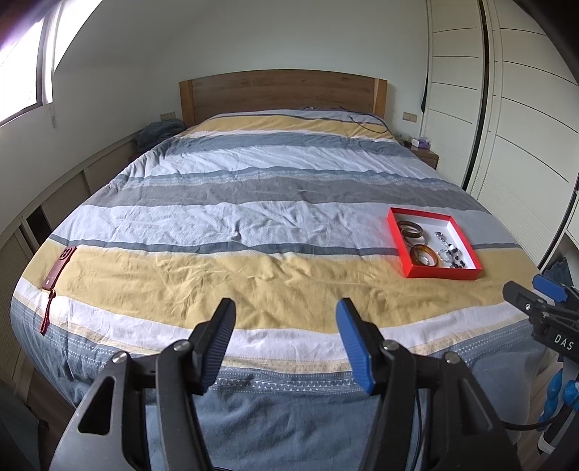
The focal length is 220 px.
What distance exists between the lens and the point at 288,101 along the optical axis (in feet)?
5.307

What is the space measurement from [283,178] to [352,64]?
1642 millimetres

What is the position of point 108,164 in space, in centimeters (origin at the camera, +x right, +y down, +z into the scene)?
(-139.5, -62.4, 124.3)

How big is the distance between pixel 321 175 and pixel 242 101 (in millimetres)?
1400

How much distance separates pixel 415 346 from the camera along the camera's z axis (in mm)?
267

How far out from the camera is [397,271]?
15.73 inches

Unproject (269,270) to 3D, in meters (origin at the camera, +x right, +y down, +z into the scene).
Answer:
(-0.031, 0.048, 0.398)

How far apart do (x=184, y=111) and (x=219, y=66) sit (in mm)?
518

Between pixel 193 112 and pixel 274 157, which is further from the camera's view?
pixel 193 112

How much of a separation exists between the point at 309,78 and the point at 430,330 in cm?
195.2

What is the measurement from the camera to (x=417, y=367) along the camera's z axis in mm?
63

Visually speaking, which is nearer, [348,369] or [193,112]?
[348,369]

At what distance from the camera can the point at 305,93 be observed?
157.3 cm

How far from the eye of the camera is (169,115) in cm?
165.3

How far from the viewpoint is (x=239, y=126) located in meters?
1.365

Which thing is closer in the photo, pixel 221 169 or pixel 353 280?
pixel 353 280

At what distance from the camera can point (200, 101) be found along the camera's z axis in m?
1.581

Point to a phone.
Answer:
[58, 268]
